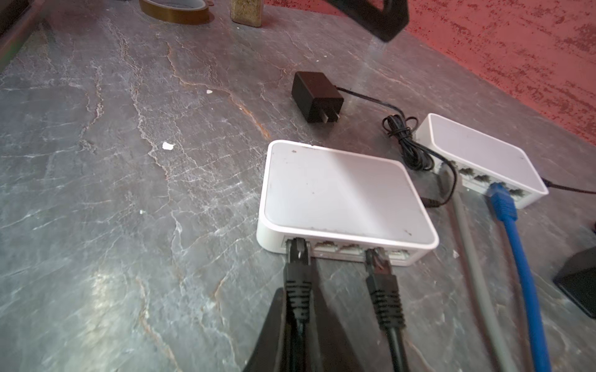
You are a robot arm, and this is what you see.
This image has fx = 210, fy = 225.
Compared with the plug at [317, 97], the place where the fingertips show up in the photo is lower.
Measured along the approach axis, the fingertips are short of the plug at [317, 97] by 144 millimeters.
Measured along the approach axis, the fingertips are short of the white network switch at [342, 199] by 44 millimeters.
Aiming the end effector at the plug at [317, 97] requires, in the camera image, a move up.
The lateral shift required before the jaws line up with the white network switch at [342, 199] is 30 millimeters right.
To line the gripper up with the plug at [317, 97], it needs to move 24 millimeters right.
